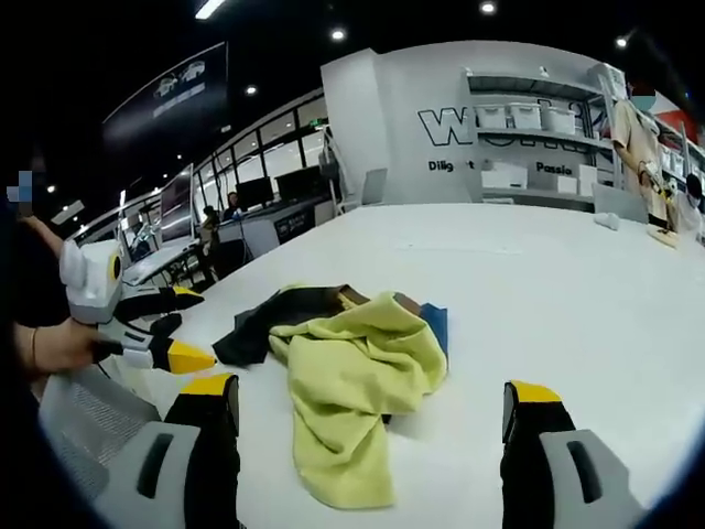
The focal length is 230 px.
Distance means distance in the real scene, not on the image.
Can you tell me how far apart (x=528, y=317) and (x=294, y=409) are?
29.8 cm

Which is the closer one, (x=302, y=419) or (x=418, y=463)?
(x=418, y=463)

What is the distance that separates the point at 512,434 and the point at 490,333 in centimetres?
21.1

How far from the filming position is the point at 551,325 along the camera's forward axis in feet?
0.70

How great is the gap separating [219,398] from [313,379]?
0.15 m

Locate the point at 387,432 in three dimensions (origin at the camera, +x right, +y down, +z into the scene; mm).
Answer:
(23, 134, 159)

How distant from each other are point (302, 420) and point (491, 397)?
0.578 feet

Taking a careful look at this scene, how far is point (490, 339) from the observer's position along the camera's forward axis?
22.8 cm

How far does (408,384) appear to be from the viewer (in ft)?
0.64

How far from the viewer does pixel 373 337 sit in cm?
24.8

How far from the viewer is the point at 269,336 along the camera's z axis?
0.964ft

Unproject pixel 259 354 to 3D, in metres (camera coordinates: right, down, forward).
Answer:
(-0.131, 0.109, 0.272)

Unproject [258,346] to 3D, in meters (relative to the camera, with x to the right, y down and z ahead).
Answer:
(-0.138, 0.103, 0.284)

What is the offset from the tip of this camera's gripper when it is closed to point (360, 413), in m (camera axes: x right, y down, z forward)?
(-0.010, 0.070, 0.050)

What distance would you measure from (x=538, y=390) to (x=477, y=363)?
15.5 centimetres

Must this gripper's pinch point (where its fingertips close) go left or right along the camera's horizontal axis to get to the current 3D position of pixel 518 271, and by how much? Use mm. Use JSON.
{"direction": "right", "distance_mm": 270}

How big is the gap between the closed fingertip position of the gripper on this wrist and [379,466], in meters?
0.09

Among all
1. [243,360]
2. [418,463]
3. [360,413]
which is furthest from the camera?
[243,360]

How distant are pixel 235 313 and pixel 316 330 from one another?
201 millimetres

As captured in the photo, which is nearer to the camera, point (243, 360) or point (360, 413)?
point (360, 413)

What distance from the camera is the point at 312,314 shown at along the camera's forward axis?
0.33m

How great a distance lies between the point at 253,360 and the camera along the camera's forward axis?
0.26 meters

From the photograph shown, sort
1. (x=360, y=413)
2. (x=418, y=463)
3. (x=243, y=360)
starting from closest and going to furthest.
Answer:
(x=418, y=463) < (x=360, y=413) < (x=243, y=360)

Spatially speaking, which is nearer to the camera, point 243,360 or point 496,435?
point 496,435

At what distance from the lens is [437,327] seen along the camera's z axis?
250 millimetres

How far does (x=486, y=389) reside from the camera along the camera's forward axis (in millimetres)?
174
